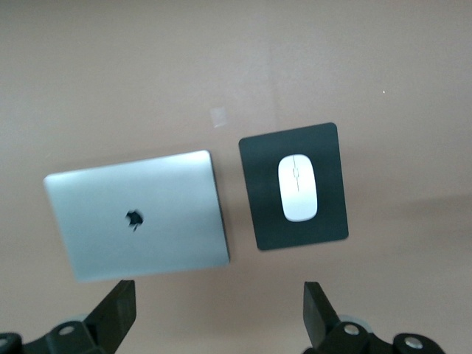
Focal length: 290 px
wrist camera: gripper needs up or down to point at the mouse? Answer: Up
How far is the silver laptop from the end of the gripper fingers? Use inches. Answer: 15.2 in
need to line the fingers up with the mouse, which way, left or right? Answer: Right
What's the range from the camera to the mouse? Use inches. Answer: 18.9 in
